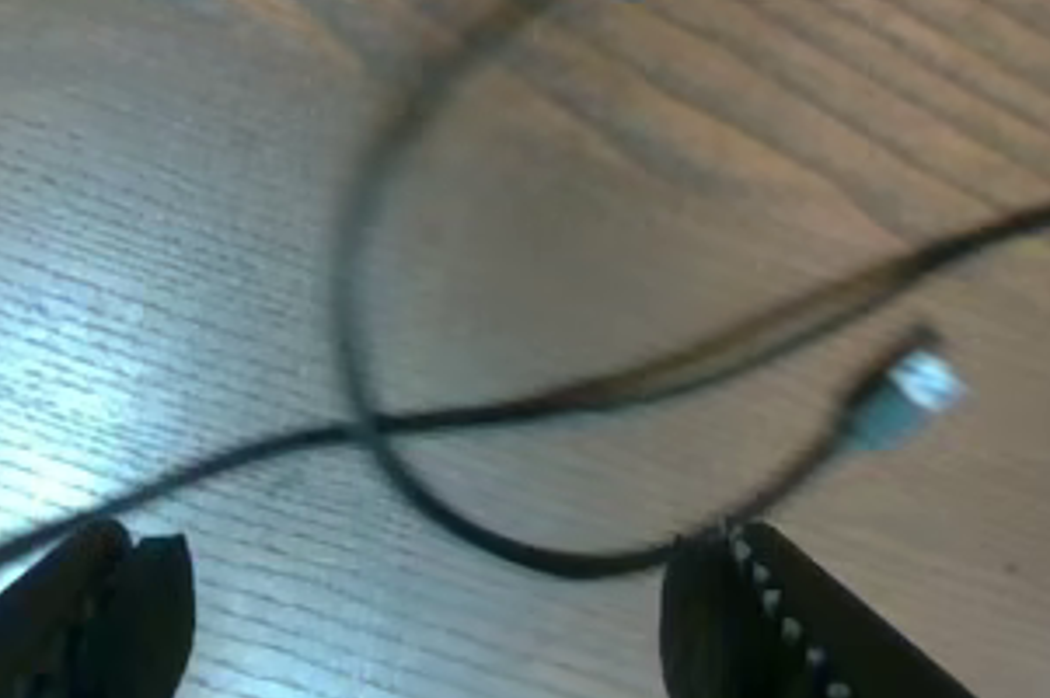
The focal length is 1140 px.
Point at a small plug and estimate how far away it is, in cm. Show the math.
Position in the image: (915, 389)
Endpoints: (850, 445), (942, 359)
Size in the image = sqrt((942 - 850)**2 + (445 - 359)**2) = 126 px
Real size ~ 3.5 cm
Distance = focal length * real size / size in the image = 1140 * 3.5 / 126 = 31.7 cm
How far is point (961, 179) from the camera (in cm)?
30.9
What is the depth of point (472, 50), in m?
0.286
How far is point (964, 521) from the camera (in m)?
0.328
